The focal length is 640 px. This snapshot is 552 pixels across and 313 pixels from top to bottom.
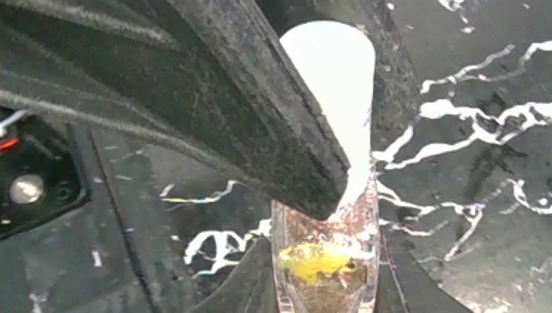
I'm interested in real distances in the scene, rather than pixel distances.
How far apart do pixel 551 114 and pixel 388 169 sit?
0.361 feet

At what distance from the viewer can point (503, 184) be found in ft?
1.26

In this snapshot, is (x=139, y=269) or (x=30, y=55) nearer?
(x=30, y=55)

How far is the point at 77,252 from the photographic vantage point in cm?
41.8

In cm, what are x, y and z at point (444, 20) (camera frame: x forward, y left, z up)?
(43.3, -11.6, 9.3)

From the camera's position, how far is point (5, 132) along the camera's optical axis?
0.45m

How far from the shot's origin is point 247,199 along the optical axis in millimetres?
408

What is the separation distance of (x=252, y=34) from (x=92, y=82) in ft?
0.12

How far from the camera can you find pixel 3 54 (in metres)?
0.11

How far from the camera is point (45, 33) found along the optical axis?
11.1cm

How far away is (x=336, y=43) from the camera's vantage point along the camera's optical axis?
99mm

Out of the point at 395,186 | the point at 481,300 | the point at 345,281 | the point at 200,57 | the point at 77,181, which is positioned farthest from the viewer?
the point at 77,181

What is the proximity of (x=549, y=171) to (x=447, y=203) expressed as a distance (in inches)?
2.62

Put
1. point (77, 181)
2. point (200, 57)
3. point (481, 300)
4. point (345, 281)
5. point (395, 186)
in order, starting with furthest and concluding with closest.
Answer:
point (77, 181) → point (395, 186) → point (481, 300) → point (345, 281) → point (200, 57)

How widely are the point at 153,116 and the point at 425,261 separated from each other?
0.965 ft

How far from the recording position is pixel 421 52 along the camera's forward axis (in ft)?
1.40

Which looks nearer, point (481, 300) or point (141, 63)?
point (141, 63)

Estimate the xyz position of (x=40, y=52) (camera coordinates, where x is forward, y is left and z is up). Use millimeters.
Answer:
(113, 39, 17)

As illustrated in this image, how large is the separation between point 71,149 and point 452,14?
0.27 m

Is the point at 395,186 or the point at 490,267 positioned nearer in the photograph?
the point at 490,267

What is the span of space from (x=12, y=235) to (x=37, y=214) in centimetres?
2.0

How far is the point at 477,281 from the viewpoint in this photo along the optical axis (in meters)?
0.36

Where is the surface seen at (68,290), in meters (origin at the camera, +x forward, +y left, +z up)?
(0.409, 0.127, -0.083)
